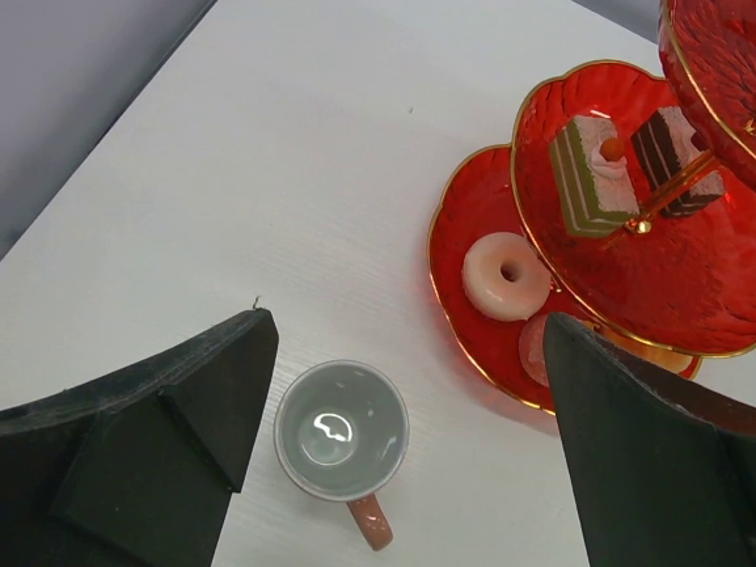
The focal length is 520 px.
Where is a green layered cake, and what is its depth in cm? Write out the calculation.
Pixel: (595, 186)
Endpoints: (577, 117), (606, 234)
Size in pixels = sqrt((606 - 577)^2 + (234 - 117)^2) = 121 px
Real size ≈ 7.1 cm
Distance from the camera = focal length * real size / size in pixels = 520 * 7.1 / 121 = 30.5 cm
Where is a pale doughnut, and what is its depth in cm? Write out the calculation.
Pixel: (505, 278)
Endpoints: (477, 240), (531, 316)
Size in pixels = sqrt((531 - 477)^2 + (316 - 240)^2) = 93 px
Real size ≈ 7.0 cm
Distance from the camera = focal length * real size / size in pixels = 520 * 7.0 / 93 = 39.1 cm
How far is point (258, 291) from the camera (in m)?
0.37
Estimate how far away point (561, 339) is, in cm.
13.1
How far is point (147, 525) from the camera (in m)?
0.08
